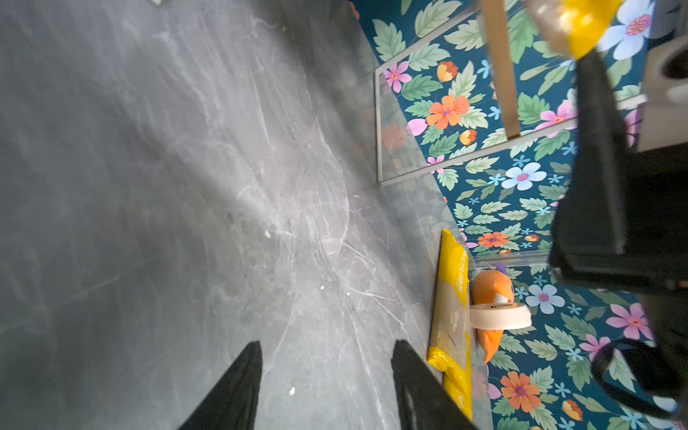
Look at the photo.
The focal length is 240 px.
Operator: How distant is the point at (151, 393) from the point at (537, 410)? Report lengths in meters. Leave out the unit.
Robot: 0.908
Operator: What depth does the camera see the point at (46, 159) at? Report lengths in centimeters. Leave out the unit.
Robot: 9.8
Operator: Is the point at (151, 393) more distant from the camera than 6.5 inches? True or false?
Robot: False.
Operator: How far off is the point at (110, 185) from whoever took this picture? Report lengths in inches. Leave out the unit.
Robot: 4.4
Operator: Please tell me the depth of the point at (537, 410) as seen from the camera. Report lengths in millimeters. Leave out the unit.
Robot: 630
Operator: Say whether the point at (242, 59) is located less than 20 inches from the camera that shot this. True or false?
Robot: True.
